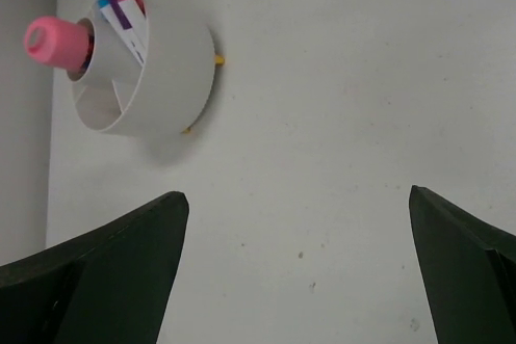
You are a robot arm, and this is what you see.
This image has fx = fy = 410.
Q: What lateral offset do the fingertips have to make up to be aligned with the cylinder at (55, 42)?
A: left by 21 centimetres
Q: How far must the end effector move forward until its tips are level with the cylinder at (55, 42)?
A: ~21 centimetres
